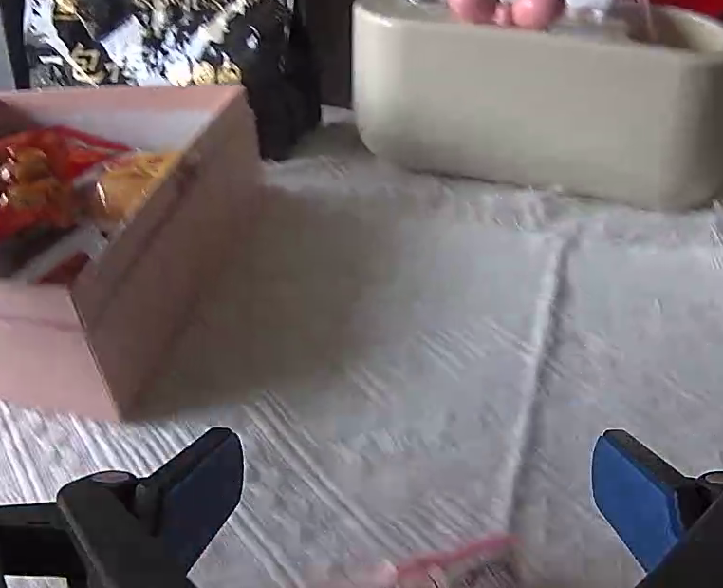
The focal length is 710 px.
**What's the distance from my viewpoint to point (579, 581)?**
0.212 meters.

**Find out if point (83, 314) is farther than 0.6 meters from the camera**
No.

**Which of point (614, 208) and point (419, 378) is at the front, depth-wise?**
Point (419, 378).

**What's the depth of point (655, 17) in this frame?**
0.408 meters.

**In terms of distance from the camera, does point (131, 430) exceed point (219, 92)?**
No.

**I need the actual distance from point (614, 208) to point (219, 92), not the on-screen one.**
0.235 meters.

